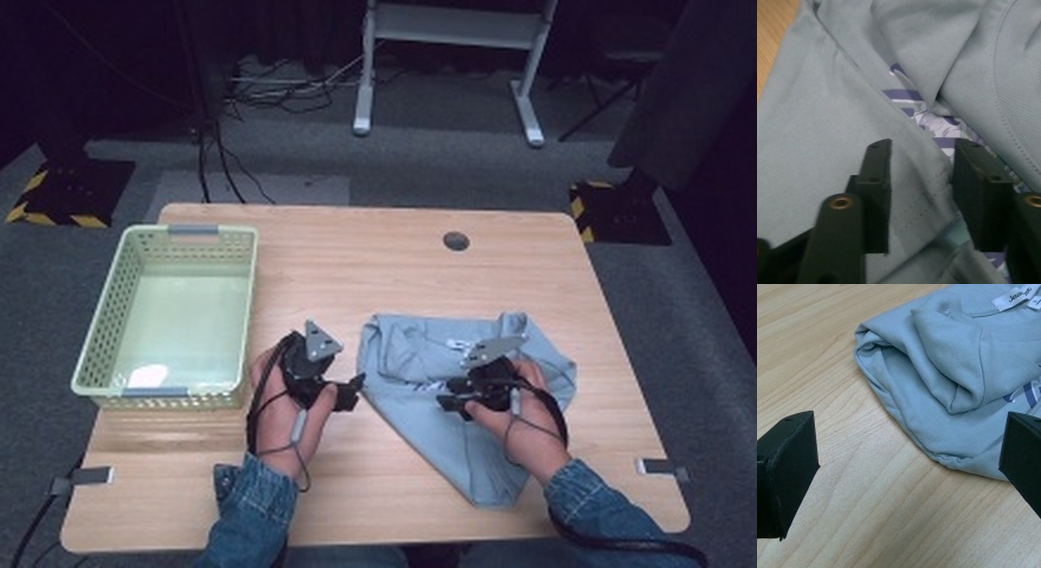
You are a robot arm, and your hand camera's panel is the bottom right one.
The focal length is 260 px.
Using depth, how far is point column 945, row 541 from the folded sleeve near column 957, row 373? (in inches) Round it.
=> 4 in
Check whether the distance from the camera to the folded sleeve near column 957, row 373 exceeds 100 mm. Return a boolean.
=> true
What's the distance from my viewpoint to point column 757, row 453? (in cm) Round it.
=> 6 cm
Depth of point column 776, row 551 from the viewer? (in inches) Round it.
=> 5 in
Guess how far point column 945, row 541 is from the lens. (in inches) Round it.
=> 5 in
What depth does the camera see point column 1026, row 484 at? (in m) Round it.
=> 0.09 m
